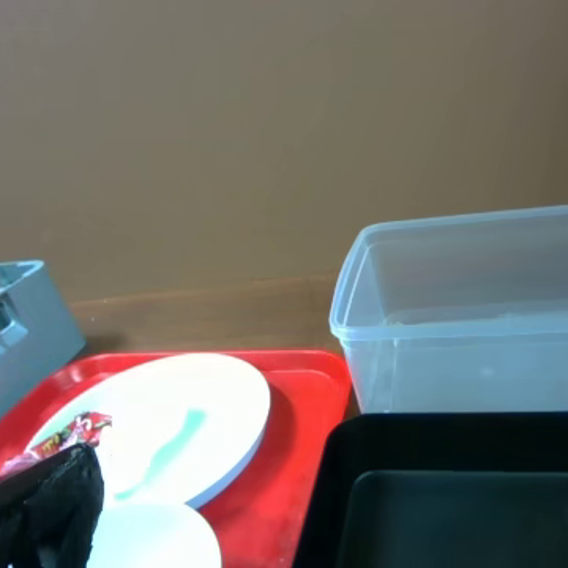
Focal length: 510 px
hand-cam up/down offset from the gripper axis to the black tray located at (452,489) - 18 cm down
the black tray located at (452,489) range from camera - 31 cm
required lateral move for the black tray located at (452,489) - right
